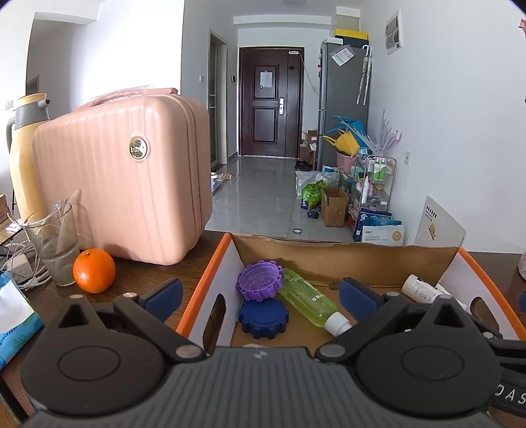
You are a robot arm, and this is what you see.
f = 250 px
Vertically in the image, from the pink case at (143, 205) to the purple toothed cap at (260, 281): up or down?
down
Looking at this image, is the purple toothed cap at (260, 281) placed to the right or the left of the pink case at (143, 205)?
right
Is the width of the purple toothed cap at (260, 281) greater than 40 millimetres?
Yes.
